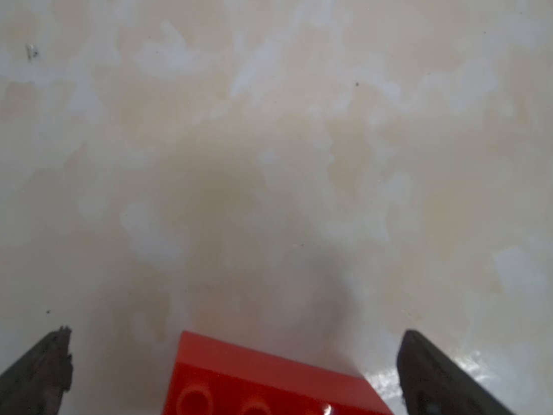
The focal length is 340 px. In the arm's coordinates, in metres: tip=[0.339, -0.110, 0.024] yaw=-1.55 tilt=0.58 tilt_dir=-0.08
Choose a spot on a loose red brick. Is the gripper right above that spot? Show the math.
Loose red brick: at (269, 411)
Where the gripper would land: (236, 351)
Gap right in the picture: about 0.009 m
Gap up in the picture: about -0.012 m
Picture right, in the arm's axes = (cos(yaw), sin(yaw)) = (cos(-1.55), sin(-1.55)) = (0.021, -1.000)
Picture up, in the arm's axes = (-sin(yaw), cos(yaw)) = (1.000, 0.021)
Move = gap right * picture right + gap up * picture up = 0.009 * (0.021, -1.000) + (-0.012) * (1.000, 0.021) = (-0.012, -0.009) m
Goal = tip + move = (0.339, -0.110) + (-0.012, -0.009) = (0.327, -0.119) m
Distance to move = sqrt((-0.012)^2 + (-0.009)^2) = 0.015 m
Lined up (within 0.02 m)? 0.015 < 0.02, so yes
